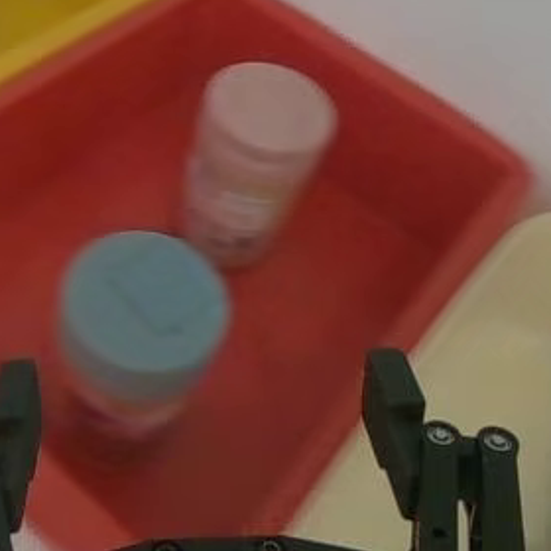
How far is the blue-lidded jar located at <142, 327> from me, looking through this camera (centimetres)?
about 22.2 cm

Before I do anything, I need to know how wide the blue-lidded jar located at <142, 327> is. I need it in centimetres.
about 5.0 cm

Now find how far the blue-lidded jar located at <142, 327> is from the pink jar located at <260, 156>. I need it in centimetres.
about 9.2 cm

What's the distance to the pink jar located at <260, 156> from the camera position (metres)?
about 0.285 m

